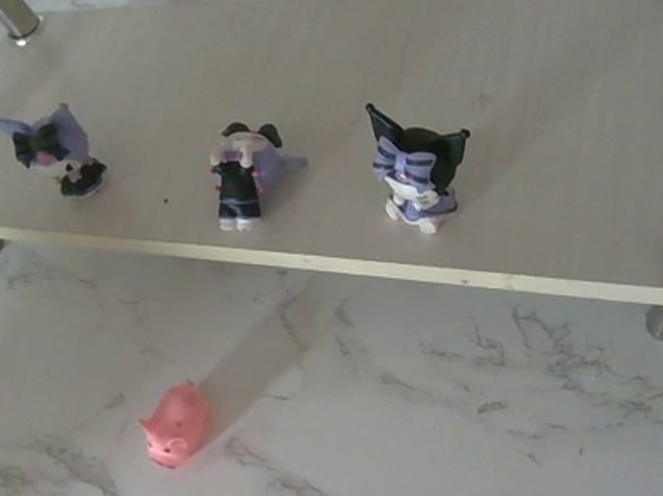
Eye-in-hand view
Where should a highlight box go to cover the purple figurine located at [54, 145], right or left?
a: right b: left
b
A hand reaching in from which edge of the photo is less likely to knock the purple figurine, right or left?
a: right b: left
a
